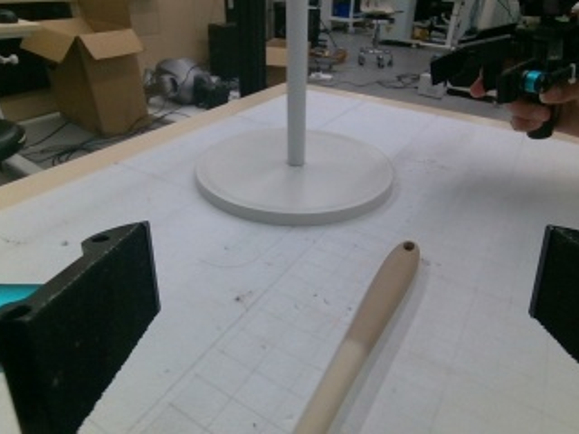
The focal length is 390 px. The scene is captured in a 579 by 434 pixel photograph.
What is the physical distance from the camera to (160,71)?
7.901 ft

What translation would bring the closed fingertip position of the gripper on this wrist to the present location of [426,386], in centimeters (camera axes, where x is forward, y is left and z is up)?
(9.9, -6.1, -8.6)

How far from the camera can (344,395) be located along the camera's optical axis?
0.678ft

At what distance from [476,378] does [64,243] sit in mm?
308

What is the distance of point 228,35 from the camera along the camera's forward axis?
2801 mm

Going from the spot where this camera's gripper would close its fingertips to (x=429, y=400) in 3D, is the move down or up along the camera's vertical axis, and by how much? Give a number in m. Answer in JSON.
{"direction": "down", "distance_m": 0.090}

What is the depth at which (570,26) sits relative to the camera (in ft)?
1.028

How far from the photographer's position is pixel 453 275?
291 mm

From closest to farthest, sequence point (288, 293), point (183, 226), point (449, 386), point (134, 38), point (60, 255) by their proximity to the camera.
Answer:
point (449, 386)
point (288, 293)
point (60, 255)
point (183, 226)
point (134, 38)

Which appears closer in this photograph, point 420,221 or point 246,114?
point 420,221

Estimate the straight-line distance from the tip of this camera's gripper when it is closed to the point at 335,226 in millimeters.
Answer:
230

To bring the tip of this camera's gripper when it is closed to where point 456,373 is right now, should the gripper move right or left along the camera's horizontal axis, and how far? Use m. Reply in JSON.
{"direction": "right", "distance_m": 0.082}

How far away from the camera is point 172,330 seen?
0.244 meters

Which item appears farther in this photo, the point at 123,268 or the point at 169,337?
the point at 169,337

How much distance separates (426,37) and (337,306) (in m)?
4.335

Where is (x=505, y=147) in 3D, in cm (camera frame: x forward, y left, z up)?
(51.0, -28.8, 9.3)

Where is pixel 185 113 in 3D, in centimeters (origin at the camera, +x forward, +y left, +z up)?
(232.3, 60.7, 61.0)

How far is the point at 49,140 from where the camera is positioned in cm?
205.1

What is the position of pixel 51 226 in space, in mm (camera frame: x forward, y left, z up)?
(334, 198, -8)

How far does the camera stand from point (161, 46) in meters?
2.757

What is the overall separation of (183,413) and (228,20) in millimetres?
3380

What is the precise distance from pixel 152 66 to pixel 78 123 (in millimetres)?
776

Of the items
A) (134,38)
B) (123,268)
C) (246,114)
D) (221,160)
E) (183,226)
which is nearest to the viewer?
(123,268)

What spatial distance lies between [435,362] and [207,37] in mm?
3258

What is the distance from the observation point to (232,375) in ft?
0.713

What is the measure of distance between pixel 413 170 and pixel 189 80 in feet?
7.323

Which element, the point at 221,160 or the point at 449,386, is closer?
the point at 449,386
